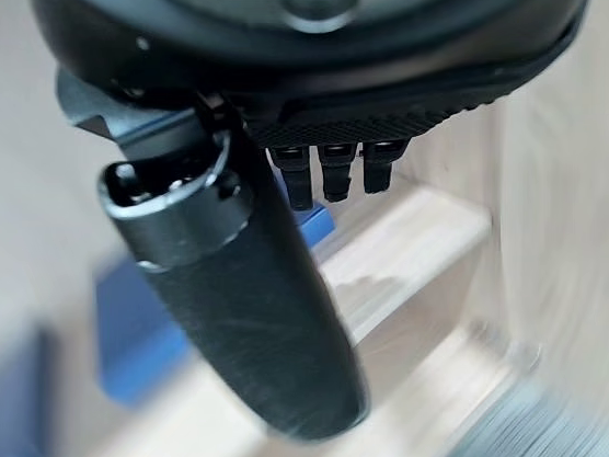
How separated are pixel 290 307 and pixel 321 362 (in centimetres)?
1.9

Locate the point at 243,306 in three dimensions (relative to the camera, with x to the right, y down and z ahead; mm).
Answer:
(-13, 16, 68)

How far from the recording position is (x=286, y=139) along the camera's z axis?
2.86 inches

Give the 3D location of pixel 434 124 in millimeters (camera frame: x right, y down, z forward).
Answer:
(28, -22, 71)

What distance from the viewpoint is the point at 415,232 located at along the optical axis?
0.30 meters

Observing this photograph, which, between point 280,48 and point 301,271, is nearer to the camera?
point 280,48

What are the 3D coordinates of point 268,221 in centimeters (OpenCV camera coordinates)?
(-0.7, -0.1, 6.5)

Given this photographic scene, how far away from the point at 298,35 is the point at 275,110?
0.02 meters

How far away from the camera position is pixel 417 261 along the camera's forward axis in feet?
0.92

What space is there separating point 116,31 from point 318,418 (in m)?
0.09

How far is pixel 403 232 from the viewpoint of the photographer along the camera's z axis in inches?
11.95

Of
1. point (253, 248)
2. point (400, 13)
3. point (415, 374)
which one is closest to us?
point (400, 13)

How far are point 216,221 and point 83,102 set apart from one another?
0.03m

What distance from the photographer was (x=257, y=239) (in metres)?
0.06

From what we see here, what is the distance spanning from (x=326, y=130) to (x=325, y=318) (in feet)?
0.14

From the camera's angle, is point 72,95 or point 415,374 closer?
point 72,95

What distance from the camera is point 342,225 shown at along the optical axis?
336 millimetres

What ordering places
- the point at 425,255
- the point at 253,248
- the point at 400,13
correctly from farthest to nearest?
1. the point at 425,255
2. the point at 253,248
3. the point at 400,13

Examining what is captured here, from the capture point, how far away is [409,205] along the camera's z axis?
0.32 m

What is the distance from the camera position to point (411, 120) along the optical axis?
2.59 inches

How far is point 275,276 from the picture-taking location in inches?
2.68

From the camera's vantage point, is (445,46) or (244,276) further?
(244,276)
